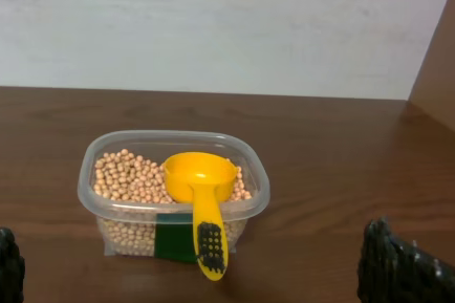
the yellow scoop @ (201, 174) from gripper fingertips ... 9 inches.
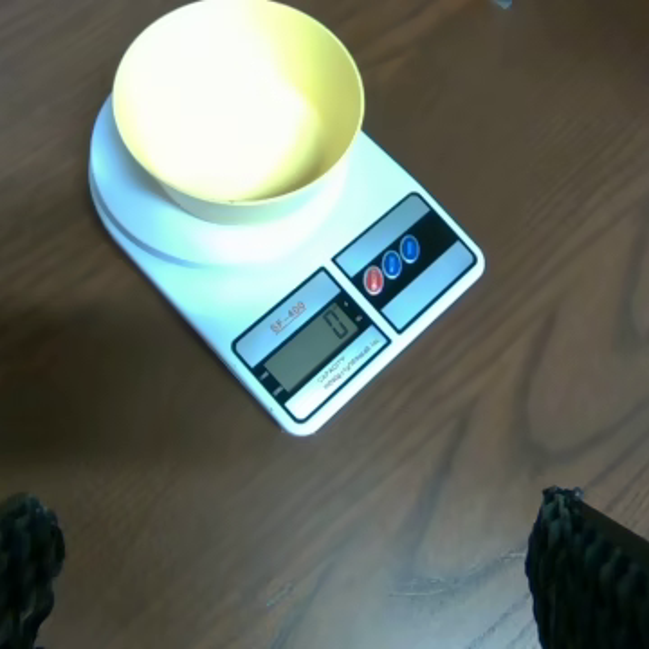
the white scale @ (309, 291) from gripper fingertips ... 9 inches.
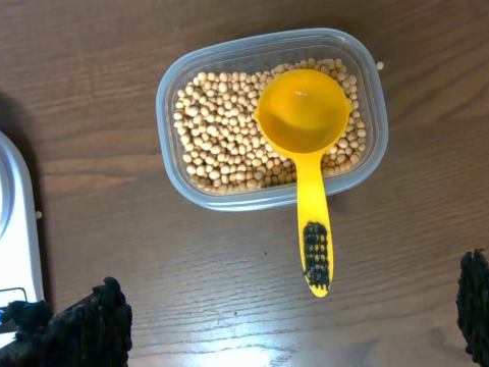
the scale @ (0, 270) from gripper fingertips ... 12 inches.
